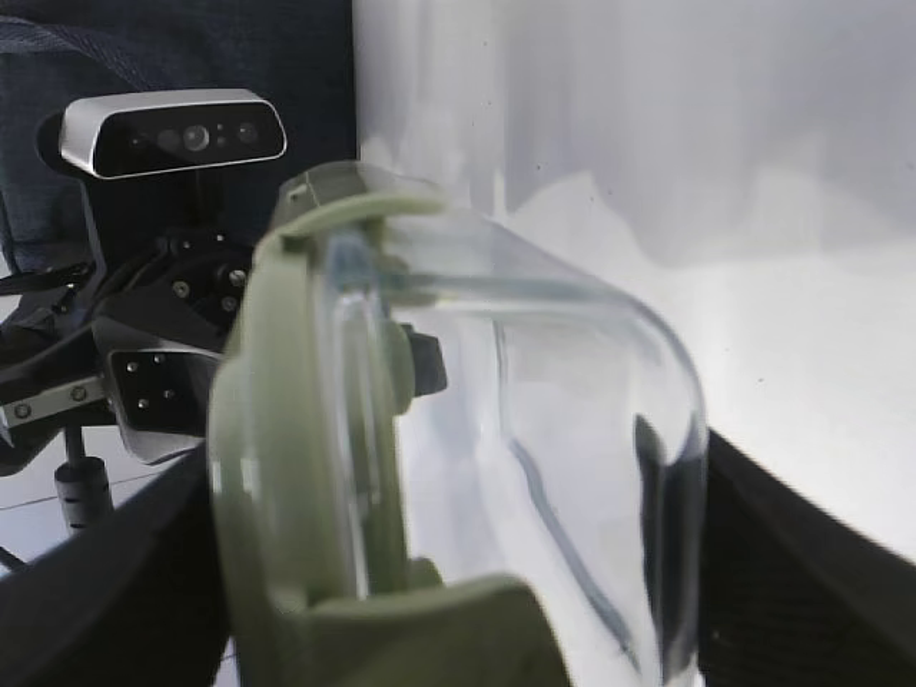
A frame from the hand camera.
To reach the bag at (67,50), the hand has to go left.
The along-axis distance from the fingertips to the bag works out to 28.8 centimetres.
